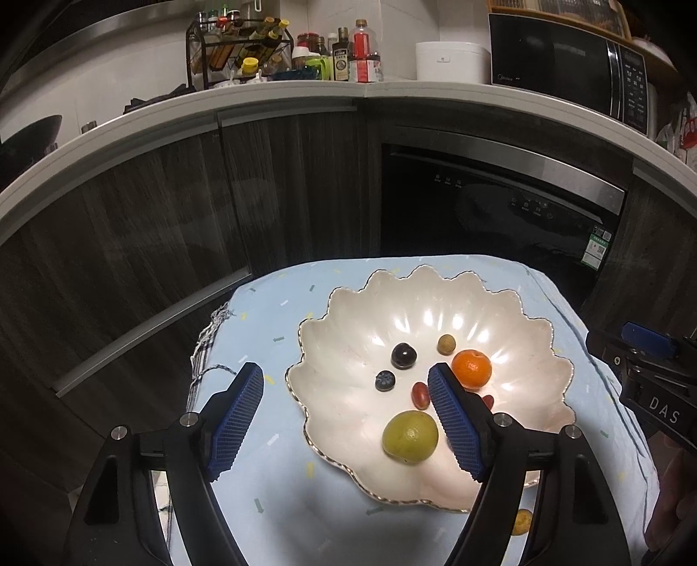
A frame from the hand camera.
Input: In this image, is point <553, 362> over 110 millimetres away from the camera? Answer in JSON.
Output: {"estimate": true}
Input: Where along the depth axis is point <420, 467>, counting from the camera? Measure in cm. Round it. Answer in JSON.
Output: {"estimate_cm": 20}
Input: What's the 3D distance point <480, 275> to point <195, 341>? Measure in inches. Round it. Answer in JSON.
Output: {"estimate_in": 24}
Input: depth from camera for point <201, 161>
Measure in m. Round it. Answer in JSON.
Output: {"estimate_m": 0.38}
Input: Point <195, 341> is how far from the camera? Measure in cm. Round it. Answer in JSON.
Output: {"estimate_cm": 54}
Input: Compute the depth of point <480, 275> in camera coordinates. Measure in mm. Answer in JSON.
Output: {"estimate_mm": 421}
